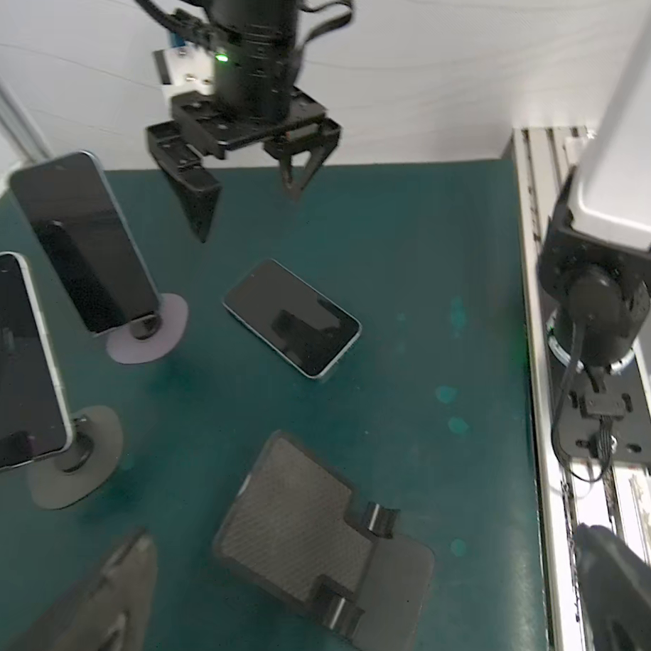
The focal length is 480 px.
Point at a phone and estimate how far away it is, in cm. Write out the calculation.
Location: (308, 329)
Opposite edges: (269, 344), (314, 289)
Apparent span = √((314 - 269)² + (344 - 289)²) = 71 px
True span ≈ 7.0 cm
Distance = focal length × true span / apparent span = 480 × 7.0 / 71 = 47.3 cm
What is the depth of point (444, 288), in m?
0.481
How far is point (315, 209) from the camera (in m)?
0.581
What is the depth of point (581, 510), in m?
0.342
